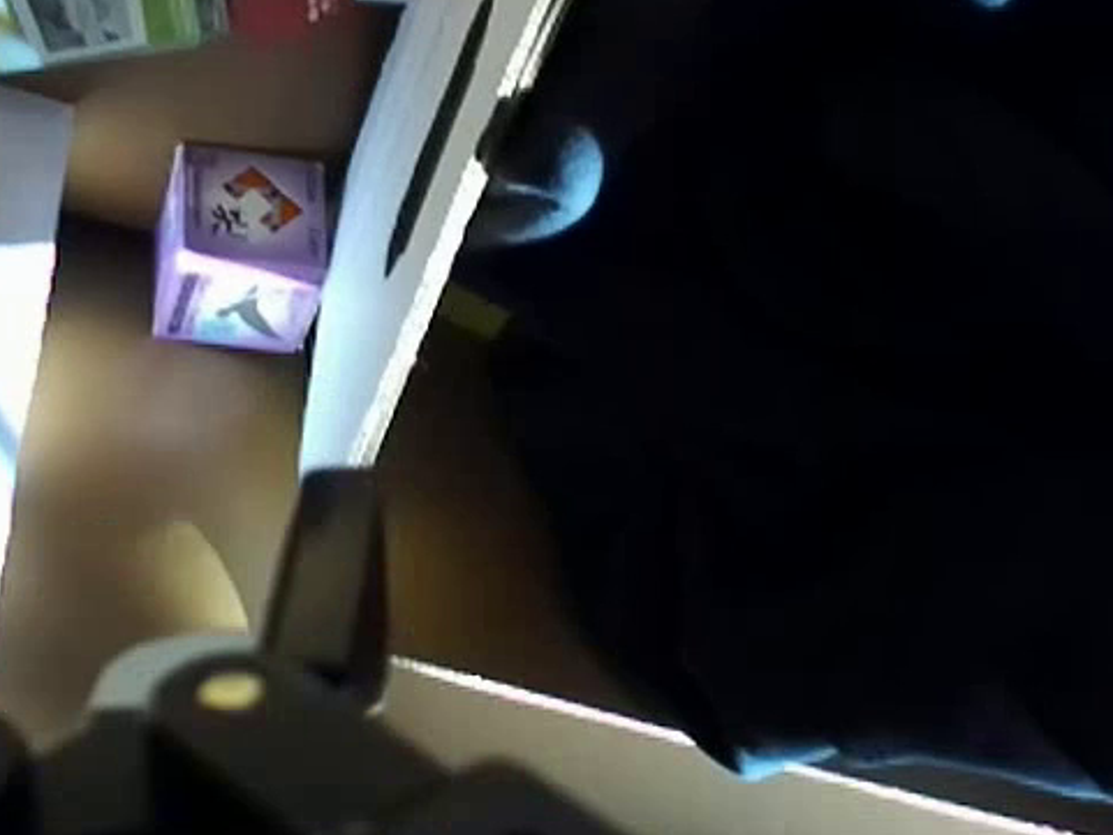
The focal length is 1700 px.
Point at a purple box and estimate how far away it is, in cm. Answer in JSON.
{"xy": [241, 234], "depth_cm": 69.7}
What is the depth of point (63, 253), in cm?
71.7
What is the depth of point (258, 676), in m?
0.116
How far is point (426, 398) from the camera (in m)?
0.660
